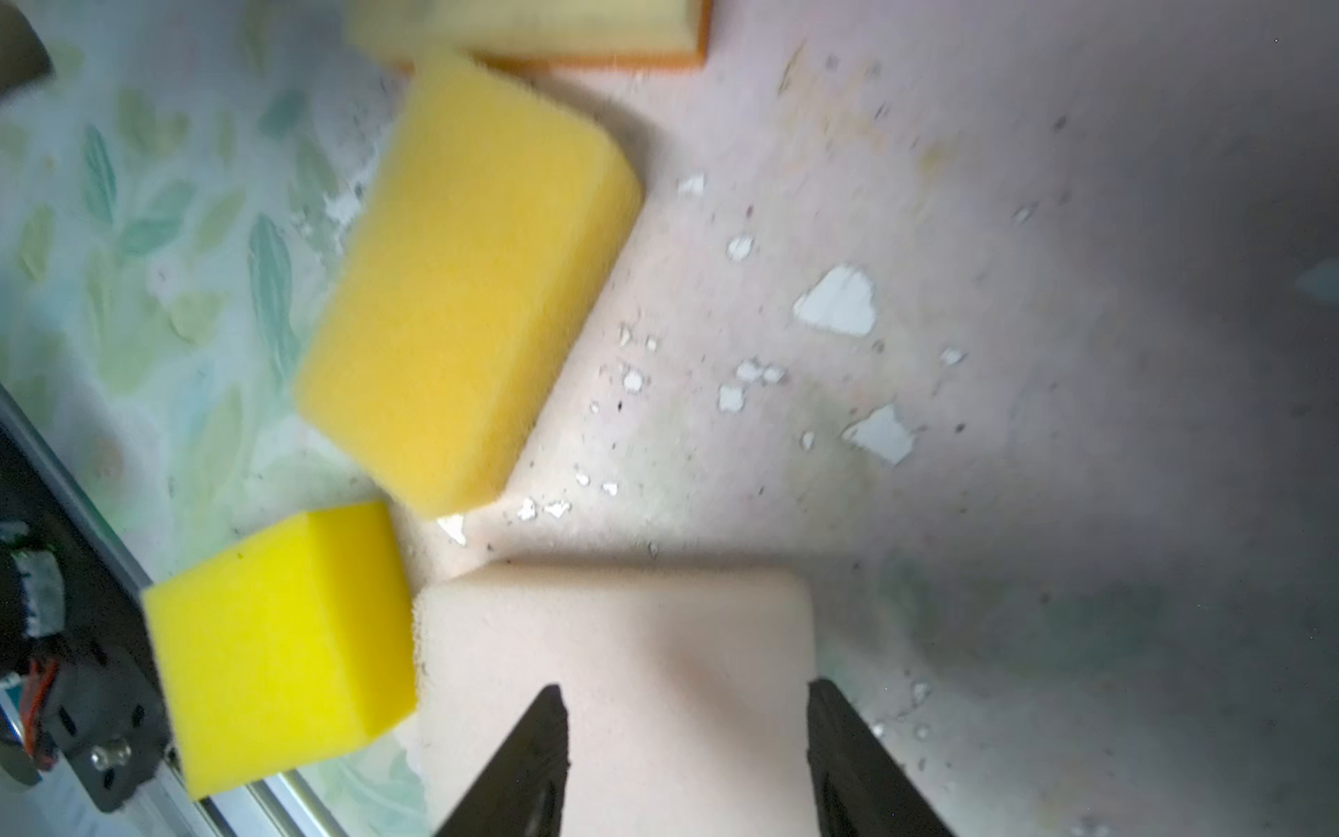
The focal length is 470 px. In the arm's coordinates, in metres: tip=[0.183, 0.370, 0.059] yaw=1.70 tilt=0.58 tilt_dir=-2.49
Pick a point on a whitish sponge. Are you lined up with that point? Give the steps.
Whitish sponge: at (616, 630)
Spot straight below the gripper: (706, 656)
Error right in the picture ~ -0.023 m
Error up in the picture ~ 0.005 m
Picture right, in the arm's axes = (cos(yaw), sin(yaw)) = (cos(1.70), sin(1.70)) = (-0.129, 0.992)
Picture up, in the arm's axes = (-sin(yaw), cos(yaw)) = (-0.992, -0.129)
Move = error right * picture right + error up * picture up = -0.023 * (-0.129, 0.992) + 0.005 * (-0.992, -0.129) = (-0.002, -0.023) m
Target = tip + move = (0.183, 0.370) + (-0.002, -0.023) = (0.181, 0.347) m
Distance to move = sqrt((-0.002)**2 + (-0.023)**2) = 0.023 m
Lined up (within 0.02 m)? 0.023 >= 0.02, so no
